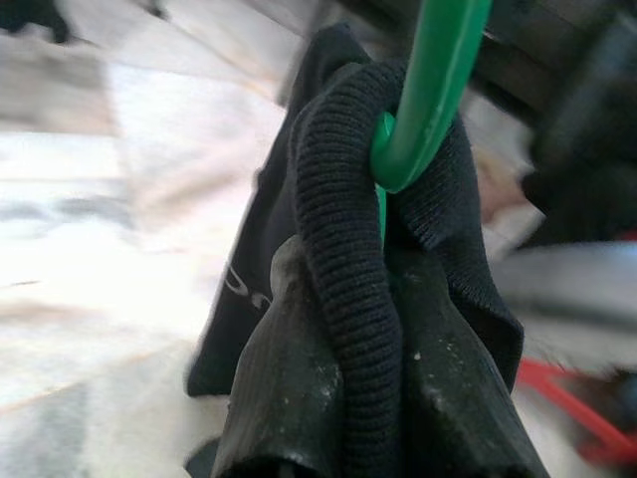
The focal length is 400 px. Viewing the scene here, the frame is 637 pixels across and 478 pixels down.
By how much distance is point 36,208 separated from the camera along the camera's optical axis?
75.8cm

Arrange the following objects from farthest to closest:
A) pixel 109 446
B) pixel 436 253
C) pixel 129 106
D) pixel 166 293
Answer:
pixel 129 106 → pixel 166 293 → pixel 109 446 → pixel 436 253

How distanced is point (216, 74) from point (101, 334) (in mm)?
678

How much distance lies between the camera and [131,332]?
0.72 meters

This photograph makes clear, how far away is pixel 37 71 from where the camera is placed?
875 mm

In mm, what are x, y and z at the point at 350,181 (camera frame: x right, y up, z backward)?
(5, 9, -62)

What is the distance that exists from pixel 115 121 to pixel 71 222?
0.26 m

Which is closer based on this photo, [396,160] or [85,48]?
[396,160]

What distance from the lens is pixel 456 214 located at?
80mm

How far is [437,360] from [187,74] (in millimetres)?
1075

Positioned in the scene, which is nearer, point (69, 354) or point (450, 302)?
point (450, 302)

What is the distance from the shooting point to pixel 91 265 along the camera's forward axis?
2.417ft

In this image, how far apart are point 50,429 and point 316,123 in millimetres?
766

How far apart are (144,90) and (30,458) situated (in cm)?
76.0

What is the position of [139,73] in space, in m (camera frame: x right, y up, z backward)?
(-0.420, 0.400, -0.943)

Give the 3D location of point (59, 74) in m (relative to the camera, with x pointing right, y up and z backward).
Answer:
(-0.576, 0.374, -0.887)

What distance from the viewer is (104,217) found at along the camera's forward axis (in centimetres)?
78.5

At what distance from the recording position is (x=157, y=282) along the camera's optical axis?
2.516ft

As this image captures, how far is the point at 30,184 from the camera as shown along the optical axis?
77.6cm

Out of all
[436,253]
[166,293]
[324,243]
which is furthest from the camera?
[166,293]

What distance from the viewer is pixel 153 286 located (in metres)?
0.76

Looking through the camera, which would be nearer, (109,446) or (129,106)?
(109,446)

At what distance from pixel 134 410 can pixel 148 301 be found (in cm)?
19.0
